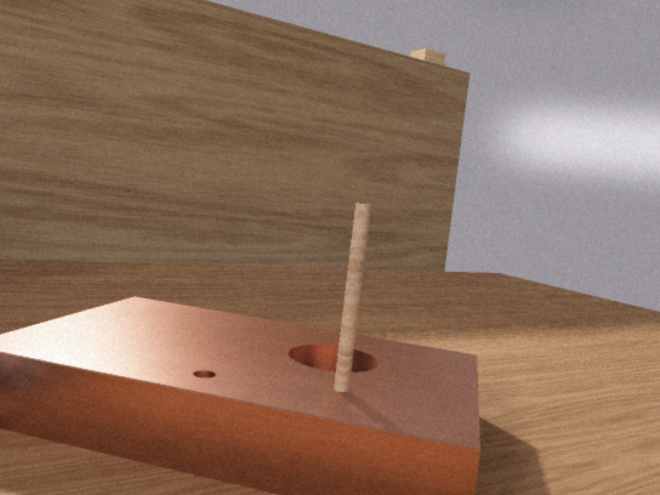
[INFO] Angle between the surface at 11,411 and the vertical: 0°
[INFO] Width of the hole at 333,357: 4 centimeters
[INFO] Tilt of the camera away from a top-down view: 84°
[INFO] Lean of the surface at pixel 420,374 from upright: 90°
